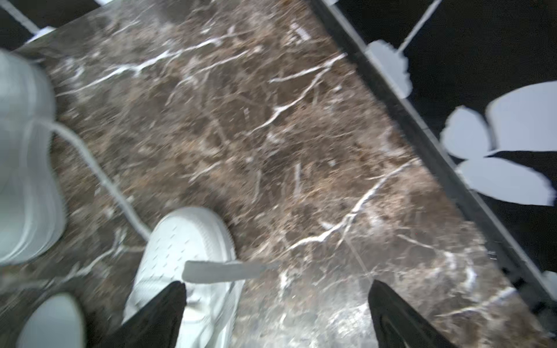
sideways alignment to the shoe @ x=55, y=326 (m) = 0.259 to the left
gripper lateral delta to the white sneaker @ x=190, y=236 (m) = 0.086 to the left
the white sneaker @ x=190, y=236 forward separation from the jaw tips along the approach axis (m) = 0.087
the shoe @ x=55, y=326 distance from lens (m) = 0.227
